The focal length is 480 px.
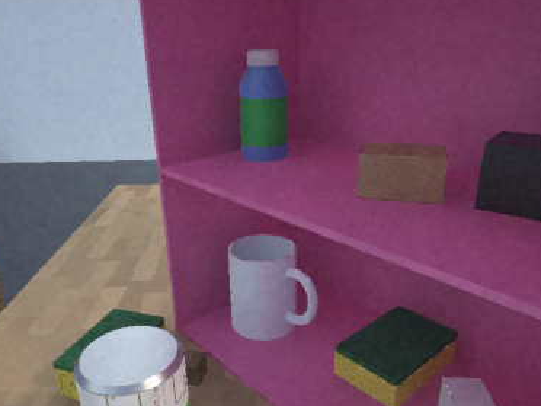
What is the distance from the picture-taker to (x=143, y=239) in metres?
0.78

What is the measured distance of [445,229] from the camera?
0.31 metres

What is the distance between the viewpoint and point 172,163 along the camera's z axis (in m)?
0.47

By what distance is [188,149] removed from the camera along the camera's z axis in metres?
0.48

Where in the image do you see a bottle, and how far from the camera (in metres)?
(263,108), 0.460 metres

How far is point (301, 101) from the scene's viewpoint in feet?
1.85

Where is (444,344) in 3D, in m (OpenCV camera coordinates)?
(0.163, 0.133, 0.442)

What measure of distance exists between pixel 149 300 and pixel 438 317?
1.131 feet

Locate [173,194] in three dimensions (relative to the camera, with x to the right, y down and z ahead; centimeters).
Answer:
(-9.8, -0.8, 48.1)

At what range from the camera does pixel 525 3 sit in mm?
371

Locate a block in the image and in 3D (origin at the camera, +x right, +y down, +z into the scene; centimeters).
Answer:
(524, 175), at (16.8, -1.7, 32.0)

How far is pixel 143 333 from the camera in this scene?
1.119ft

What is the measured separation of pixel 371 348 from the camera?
0.44 metres
